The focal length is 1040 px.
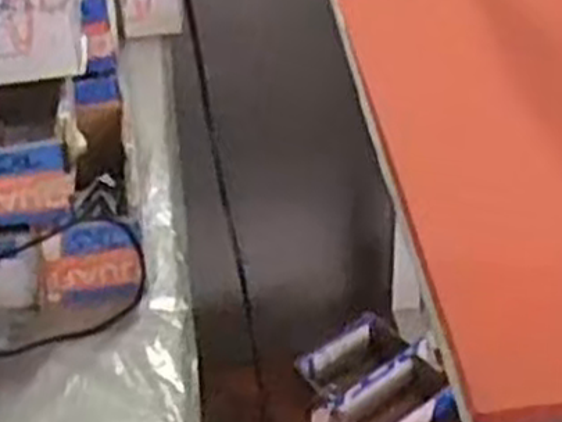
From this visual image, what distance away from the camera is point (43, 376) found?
781 millimetres

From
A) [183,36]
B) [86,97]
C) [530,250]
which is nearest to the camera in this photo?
[86,97]

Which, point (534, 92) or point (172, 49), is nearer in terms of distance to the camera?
point (534, 92)

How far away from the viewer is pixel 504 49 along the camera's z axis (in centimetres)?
95.8

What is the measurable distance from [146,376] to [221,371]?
809mm

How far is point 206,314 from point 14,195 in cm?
78.4

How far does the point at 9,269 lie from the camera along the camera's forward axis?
0.81 metres

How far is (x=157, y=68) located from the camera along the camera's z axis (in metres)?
1.10

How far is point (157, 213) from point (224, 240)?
516 millimetres

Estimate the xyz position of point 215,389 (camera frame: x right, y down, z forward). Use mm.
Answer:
(-99, 271, 1582)

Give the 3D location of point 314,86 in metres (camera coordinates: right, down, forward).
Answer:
(0.049, -0.183, 1.547)

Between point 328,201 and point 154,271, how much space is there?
26.82 inches

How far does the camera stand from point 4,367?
784 mm

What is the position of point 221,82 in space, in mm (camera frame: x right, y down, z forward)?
(-88, -188, 1528)

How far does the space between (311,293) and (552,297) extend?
53.4cm

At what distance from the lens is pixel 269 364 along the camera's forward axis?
1.59 meters

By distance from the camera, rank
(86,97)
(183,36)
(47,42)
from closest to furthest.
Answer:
(47,42) < (86,97) < (183,36)

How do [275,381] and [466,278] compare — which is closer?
[466,278]

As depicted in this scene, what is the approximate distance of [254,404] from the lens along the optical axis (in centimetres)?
160.2

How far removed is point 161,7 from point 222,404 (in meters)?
0.69

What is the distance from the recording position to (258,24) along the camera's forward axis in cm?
145.0

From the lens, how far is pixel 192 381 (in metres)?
0.78
